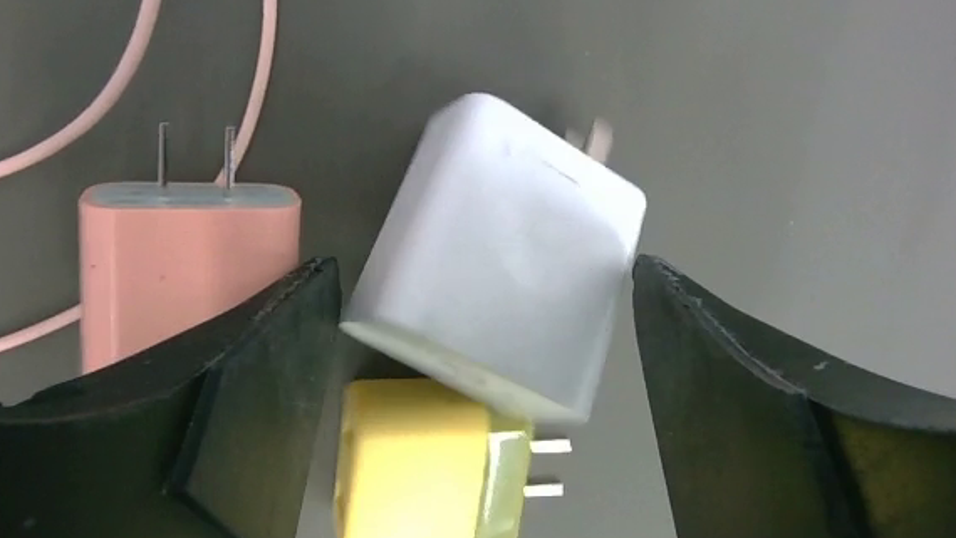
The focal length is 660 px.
(1) A tight bounding box around the white plug seen at (497, 272) must grow to also include the pink plug seen at (187, 263). Which side edge has to be pushed outward, the left or right one?
Solution: Left
(2) To carry something from the pink plug seen at (187, 263) over to the yellow plug seen at (421, 498), which direction in the camera image does the arm travel, right or left?
Solution: Right
